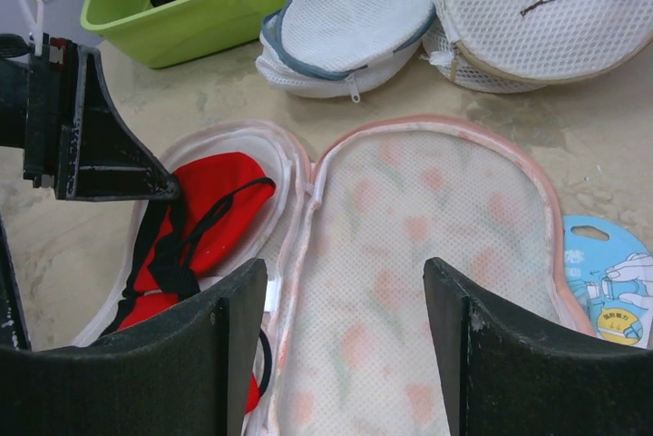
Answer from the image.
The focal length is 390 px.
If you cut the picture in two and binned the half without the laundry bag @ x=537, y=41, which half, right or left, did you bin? Left
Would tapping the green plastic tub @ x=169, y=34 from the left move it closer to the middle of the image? Yes
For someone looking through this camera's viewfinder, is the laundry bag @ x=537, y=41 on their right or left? Right
